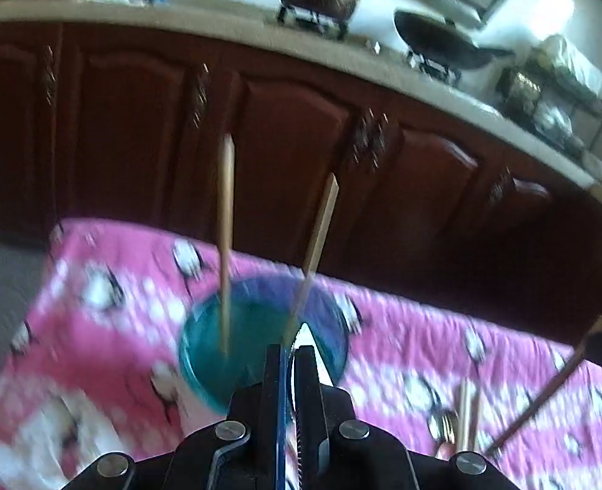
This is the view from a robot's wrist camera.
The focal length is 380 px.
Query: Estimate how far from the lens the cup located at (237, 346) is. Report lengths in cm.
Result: Depth: 28.5 cm.
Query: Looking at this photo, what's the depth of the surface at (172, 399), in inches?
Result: Close to 12.4 in.
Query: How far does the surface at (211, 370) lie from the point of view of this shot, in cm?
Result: 26.6 cm from the camera.
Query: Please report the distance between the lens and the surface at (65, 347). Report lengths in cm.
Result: Roughly 30.3 cm from the viewpoint.
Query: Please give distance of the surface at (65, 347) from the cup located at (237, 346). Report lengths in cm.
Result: 18.0 cm
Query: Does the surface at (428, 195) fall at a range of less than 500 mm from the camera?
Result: No.
